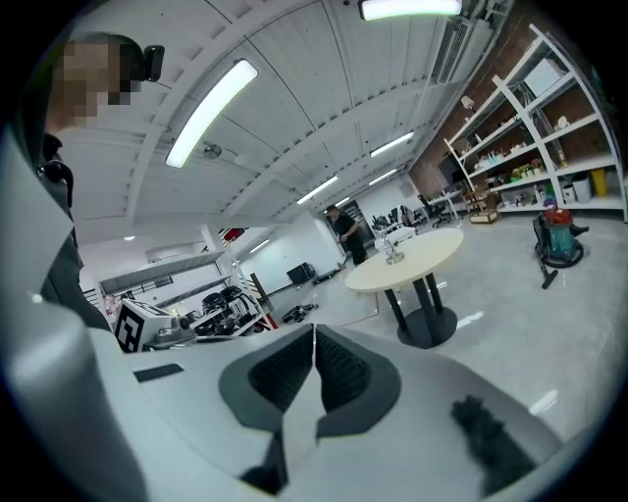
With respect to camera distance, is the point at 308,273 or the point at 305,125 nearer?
the point at 305,125

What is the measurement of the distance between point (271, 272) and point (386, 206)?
5.538 metres

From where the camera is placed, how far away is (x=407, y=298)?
1.733 m

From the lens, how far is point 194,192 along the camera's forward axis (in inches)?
76.99

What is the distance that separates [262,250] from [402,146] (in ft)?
21.527

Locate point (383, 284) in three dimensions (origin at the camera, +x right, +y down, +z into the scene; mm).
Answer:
(373, 187, 787)

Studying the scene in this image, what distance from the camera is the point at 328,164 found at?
342.3 centimetres

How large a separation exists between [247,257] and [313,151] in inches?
202.87

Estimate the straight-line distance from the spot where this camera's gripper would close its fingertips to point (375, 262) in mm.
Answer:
1364

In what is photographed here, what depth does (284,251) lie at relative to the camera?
580.3cm

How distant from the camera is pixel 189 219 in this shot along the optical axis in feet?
7.509

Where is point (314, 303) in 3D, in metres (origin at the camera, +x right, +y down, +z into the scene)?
(-0.073, 1.285, 3.563)

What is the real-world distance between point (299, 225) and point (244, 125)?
4.179 metres

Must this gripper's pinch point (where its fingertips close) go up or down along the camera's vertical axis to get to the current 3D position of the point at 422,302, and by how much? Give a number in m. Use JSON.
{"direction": "down", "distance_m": 0.299}

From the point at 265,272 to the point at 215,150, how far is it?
5.371m

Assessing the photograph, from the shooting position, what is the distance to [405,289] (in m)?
1.971

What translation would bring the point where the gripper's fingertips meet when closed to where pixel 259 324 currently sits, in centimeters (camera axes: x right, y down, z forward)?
(-102.2, 123.1, 227.2)

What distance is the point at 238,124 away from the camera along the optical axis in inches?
53.21

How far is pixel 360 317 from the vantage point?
1937mm

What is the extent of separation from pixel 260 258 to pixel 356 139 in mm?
5417

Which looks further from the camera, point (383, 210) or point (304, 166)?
point (383, 210)

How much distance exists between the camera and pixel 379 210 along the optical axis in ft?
18.925

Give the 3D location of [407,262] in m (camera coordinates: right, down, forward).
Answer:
(0.608, 0.069, 0.904)

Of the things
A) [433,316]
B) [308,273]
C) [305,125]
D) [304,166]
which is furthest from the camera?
[308,273]

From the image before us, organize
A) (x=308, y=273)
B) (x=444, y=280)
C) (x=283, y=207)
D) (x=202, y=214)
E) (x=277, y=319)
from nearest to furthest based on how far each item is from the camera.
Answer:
1. (x=444, y=280)
2. (x=202, y=214)
3. (x=277, y=319)
4. (x=283, y=207)
5. (x=308, y=273)

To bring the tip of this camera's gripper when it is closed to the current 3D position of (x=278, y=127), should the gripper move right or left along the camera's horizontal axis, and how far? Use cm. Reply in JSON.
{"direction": "left", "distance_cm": 55.9}

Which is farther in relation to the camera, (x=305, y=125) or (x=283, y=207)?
(x=283, y=207)
